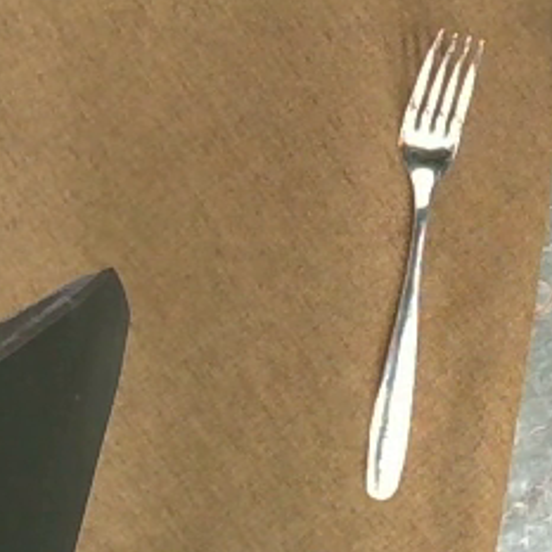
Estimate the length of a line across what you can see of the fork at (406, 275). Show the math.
Real span ≈ 19.5 cm
Edges: (367, 482), (452, 33)
Span in pixels = sqrt((452 - 367)^2 + (482 - 33)^2) = 457 px
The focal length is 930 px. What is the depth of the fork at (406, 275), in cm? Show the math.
Depth = focal length * real span / span in pixels = 930 * 19.5 / 457 = 39.7 cm
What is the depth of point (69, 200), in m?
0.355
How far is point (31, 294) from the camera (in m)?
0.347
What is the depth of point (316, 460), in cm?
37.4
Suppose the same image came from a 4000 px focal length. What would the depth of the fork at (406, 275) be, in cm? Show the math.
Depth = focal length * real span / span in pixels = 4000 * 19.5 / 457 = 170.7 cm
